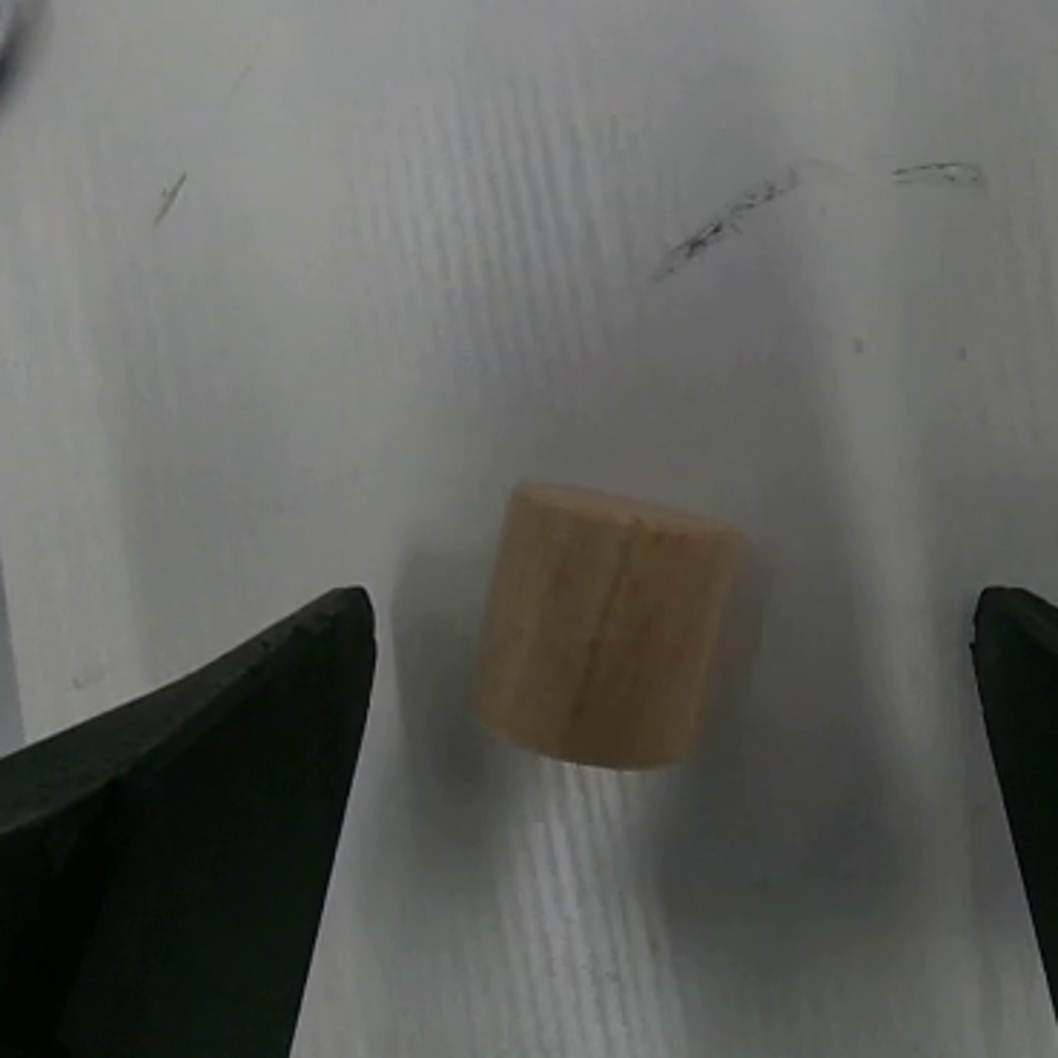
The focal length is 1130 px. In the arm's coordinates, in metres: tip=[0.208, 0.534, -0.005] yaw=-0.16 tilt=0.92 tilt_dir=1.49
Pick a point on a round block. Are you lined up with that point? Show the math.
Round block: at (612, 626)
Going straight down, the gripper lands at: (680, 586)
Offset right in the picture ≈ -0.007 m
Offset up in the picture ≈ -0.003 m
Picture right, in the arm's axes = (cos(yaw), sin(yaw)) = (cos(-0.16), sin(-0.16)) = (0.987, -0.159)
Picture up, in the arm's axes = (-sin(yaw), cos(yaw)) = (0.159, 0.987)
Move = offset right * picture right + offset up * picture up = -0.007 * (0.987, -0.159) + (-0.003) * (0.159, 0.987) = (-0.007, -0.002) m
New position = tip + move = (0.208, 0.534) + (-0.007, -0.002) = (0.201, 0.532) m
Length of the move = sqrt((-0.007)^2 + (-0.002)^2) = 0.007 m
Lined up (within 0.02 m)? 0.007 < 0.02, so yes
